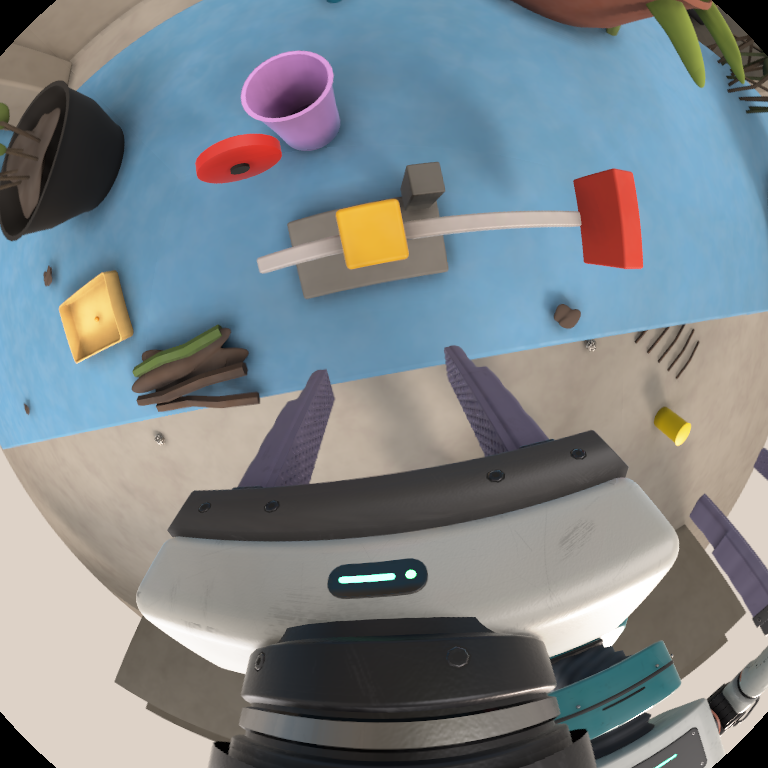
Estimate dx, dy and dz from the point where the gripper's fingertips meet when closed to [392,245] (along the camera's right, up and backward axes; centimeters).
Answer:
(0.4, 9.9, -0.8)

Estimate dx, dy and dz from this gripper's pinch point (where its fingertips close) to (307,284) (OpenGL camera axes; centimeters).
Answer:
(-9.5, 11.3, -13.8)

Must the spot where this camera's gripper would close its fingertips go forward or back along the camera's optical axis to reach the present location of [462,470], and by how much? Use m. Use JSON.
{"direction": "back", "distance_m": 0.134}

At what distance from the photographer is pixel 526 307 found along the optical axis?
0.381m

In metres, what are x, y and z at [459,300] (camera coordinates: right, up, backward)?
(0.099, 0.109, -0.379)

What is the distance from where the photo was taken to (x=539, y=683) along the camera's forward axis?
0.026 meters

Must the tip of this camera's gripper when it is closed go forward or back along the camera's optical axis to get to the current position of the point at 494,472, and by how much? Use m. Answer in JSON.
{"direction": "back", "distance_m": 0.138}

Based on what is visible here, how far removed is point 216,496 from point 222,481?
3.910 ft

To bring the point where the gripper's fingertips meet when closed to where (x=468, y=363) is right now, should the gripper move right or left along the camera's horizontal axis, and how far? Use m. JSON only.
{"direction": "right", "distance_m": 0.044}

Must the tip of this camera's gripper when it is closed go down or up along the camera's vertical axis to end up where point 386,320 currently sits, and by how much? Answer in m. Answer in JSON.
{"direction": "up", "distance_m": 0.076}

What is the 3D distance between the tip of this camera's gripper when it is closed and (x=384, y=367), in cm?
20.9

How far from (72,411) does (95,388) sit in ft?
0.532

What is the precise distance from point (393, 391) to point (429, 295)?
0.536 metres

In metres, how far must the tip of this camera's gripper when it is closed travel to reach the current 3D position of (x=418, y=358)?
0.210

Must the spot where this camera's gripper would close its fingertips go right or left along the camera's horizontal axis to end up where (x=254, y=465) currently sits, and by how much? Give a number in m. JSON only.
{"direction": "left", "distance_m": 0.054}

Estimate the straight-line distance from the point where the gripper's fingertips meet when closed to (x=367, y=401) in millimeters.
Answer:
704

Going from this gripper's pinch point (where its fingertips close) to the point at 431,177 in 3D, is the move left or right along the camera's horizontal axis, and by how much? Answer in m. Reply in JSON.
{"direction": "right", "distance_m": 0.038}

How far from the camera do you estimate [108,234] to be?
1.035ft

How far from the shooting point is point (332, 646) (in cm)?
3.1

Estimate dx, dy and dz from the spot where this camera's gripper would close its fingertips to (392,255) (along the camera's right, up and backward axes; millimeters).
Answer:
(4, 92, -12)
